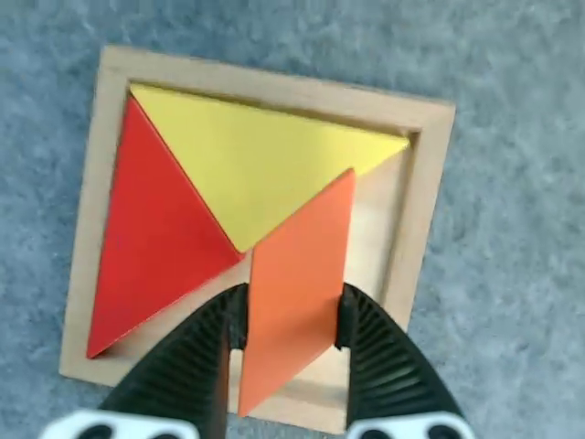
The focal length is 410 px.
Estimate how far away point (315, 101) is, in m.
0.137
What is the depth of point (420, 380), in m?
0.086
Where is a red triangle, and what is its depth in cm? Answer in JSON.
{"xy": [167, 246], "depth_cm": 14.3}
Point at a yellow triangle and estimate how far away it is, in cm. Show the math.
Location: (257, 162)
Edge pixels: (242, 251), (270, 111)
Span in the image = sqrt((270 - 242)**2 + (251 - 111)**2) = 143 px
Real span ~ 4.8 cm
Depth = focal length * real span / span in the image = 410 * 4.8 / 143 = 13.8 cm
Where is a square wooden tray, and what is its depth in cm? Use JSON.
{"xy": [395, 196], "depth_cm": 14.4}
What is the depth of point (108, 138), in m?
0.143
